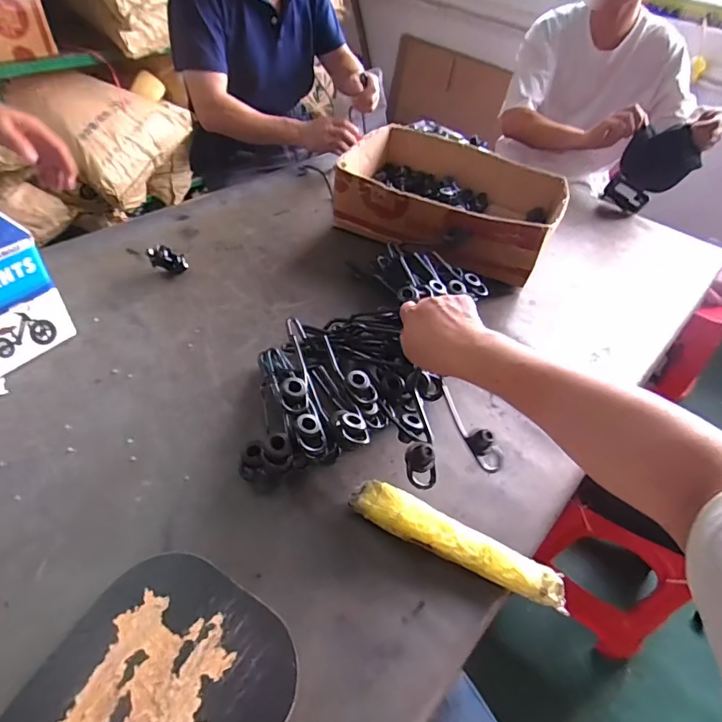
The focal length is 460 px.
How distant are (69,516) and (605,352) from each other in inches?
32.33

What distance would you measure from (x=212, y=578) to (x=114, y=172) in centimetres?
164.3

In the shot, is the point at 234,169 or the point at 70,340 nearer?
the point at 70,340

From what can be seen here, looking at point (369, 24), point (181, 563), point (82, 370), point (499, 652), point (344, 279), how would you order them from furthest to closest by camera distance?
point (369, 24)
point (499, 652)
point (344, 279)
point (82, 370)
point (181, 563)

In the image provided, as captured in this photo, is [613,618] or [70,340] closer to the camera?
[70,340]

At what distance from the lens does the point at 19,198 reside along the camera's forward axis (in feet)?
5.041

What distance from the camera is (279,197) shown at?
3.292 feet

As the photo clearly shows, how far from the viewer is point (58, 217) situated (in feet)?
5.338

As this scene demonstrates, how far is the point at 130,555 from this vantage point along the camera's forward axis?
1.613ft

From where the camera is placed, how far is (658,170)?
1086 mm

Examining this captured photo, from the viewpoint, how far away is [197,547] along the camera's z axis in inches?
19.75

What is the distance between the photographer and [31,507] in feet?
1.718

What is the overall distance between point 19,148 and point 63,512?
0.553m

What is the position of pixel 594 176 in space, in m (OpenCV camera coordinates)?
(0.777, -0.612, 1.523)

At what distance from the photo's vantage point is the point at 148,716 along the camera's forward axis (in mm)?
396

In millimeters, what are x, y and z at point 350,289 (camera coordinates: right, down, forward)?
(-19, -129, 828)

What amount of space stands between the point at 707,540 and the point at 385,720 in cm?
30.8

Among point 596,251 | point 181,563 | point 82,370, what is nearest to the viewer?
point 181,563

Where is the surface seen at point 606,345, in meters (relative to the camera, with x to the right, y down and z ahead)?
(0.425, -0.027, 0.794)

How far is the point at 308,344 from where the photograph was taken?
684mm

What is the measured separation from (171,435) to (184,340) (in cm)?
17.4

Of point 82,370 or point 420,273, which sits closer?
point 82,370

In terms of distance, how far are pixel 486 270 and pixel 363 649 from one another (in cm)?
67.0
